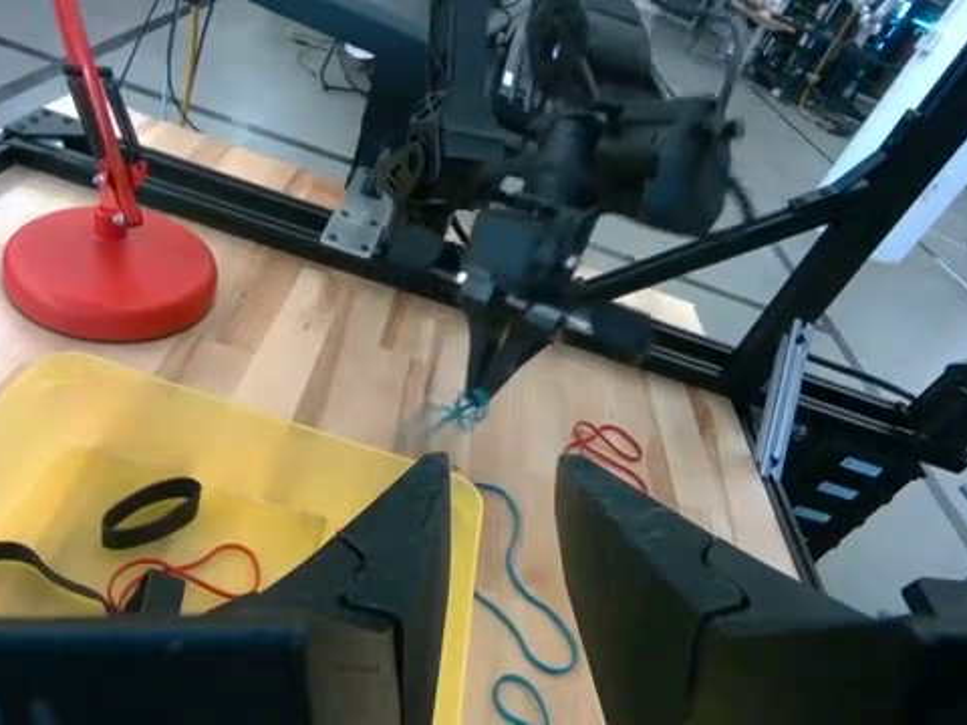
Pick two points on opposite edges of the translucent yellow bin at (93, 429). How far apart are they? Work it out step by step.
Physical size ≈ 12.3 cm
Edges: (50, 357), (106, 584)
Apparent size = √((106 - 50)² + (584 - 357)²) = 234 px
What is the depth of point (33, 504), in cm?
35.0
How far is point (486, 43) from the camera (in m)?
0.520
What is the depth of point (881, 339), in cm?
302.7
